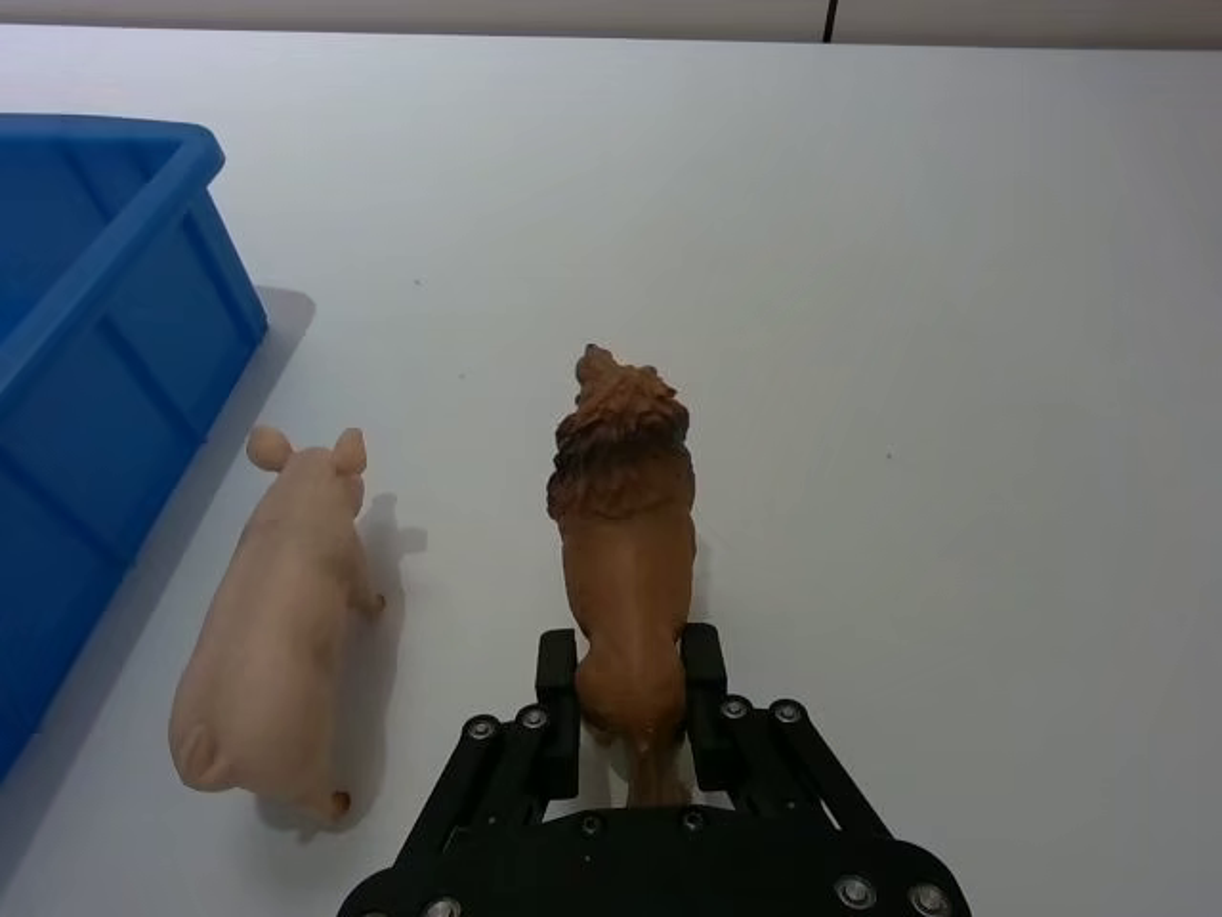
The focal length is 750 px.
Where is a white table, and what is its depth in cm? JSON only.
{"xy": [953, 289], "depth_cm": 29.4}
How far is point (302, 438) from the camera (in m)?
0.258
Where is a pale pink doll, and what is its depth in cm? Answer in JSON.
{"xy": [275, 619], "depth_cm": 16.3}
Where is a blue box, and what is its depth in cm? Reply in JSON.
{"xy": [117, 362], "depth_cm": 21.0}
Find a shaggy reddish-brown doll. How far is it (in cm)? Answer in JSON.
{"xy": [623, 526], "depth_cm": 16.7}
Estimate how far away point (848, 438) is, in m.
0.252
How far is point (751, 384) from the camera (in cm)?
26.8
